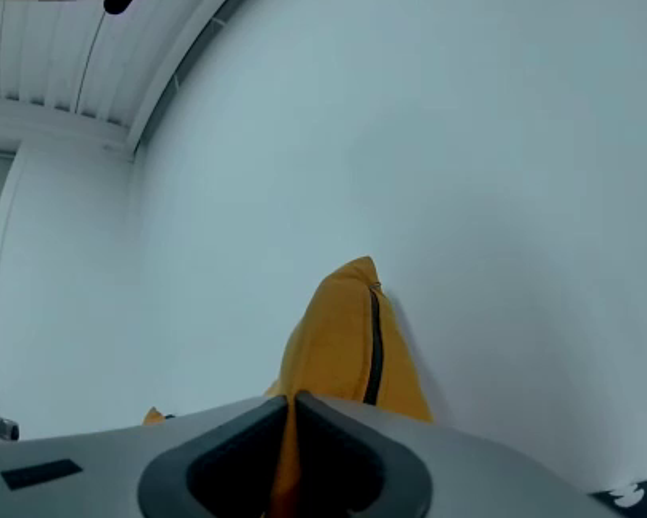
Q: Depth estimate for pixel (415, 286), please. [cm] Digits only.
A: 34.5
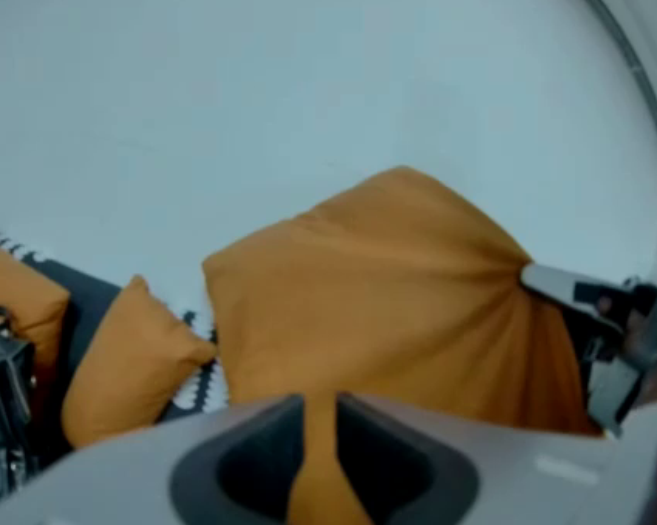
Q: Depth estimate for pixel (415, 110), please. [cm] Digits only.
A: 42.7
